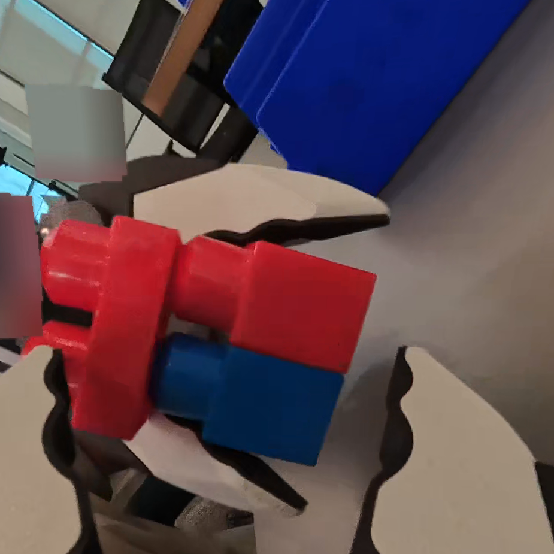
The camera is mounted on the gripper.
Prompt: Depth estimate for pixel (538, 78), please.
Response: Around 11.3 in

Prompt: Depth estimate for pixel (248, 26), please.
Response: Around 33.3 in

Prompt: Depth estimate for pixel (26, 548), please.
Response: Around 2.4 in

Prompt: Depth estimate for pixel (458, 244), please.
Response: Around 10.5 in

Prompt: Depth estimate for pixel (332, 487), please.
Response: Around 9.4 in

